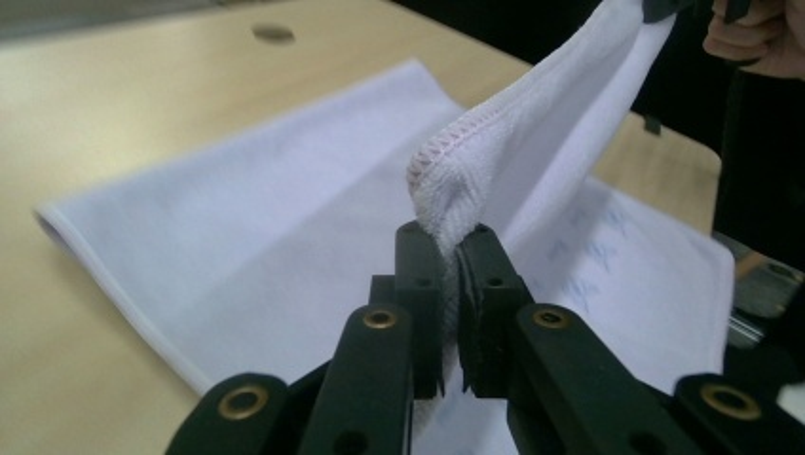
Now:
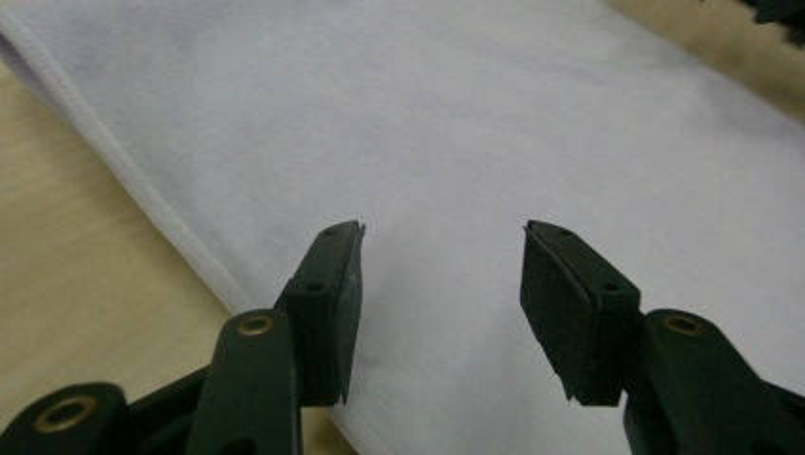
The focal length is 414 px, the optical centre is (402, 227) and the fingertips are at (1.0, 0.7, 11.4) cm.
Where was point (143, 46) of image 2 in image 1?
[138, 212]
